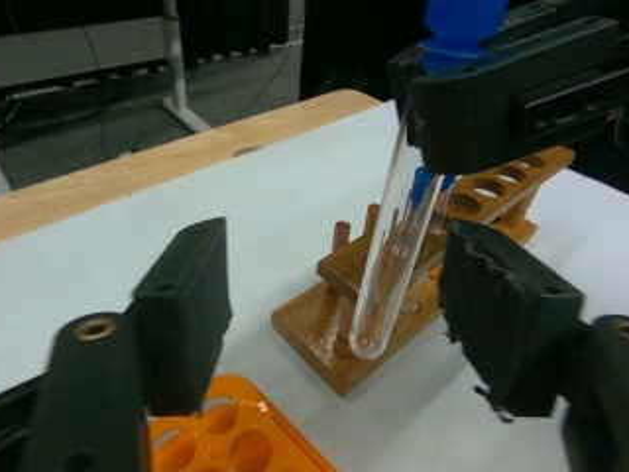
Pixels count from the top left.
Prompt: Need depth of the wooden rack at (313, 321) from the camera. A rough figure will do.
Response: About 272 mm

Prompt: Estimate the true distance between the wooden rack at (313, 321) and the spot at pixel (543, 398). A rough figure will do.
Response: About 203 mm

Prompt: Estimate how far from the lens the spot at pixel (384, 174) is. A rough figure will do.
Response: About 444 mm

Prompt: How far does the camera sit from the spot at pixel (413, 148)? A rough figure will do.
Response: About 107 mm

